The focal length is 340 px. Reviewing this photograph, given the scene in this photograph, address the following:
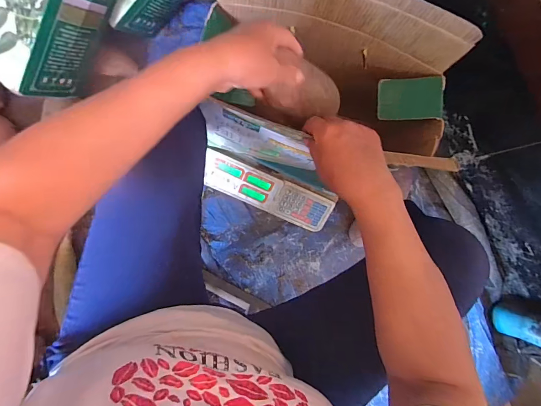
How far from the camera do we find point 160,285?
1.363ft

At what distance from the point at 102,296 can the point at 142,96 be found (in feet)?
0.844

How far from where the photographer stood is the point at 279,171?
2.517ft

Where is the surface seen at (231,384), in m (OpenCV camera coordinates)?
(-0.035, 0.163, 0.308)

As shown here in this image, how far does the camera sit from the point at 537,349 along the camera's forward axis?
830mm

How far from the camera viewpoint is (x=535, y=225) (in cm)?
74.3

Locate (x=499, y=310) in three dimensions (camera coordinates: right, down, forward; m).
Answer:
(0.548, 0.258, 0.817)

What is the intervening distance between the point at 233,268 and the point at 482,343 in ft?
2.035

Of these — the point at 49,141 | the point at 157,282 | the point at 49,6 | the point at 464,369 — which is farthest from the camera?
the point at 49,6

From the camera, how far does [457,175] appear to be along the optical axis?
84.6 centimetres

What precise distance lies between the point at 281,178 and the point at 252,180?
0.215 ft

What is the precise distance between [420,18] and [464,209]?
0.562 metres

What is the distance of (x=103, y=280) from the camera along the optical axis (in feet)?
1.319

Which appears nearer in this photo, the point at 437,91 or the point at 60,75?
the point at 437,91

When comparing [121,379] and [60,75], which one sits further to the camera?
[60,75]

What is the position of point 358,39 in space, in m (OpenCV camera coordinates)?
(0.130, -0.243, 0.508)

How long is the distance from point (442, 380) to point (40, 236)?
361 mm

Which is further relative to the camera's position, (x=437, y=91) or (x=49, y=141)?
(x=437, y=91)

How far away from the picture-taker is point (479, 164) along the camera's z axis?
0.777m

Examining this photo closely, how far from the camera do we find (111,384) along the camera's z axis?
26.0 cm

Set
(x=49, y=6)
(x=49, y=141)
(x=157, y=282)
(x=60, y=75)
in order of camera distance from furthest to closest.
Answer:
1. (x=60, y=75)
2. (x=49, y=6)
3. (x=157, y=282)
4. (x=49, y=141)

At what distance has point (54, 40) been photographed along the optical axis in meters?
0.589

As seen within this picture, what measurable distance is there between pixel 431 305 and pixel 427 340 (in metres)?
0.033
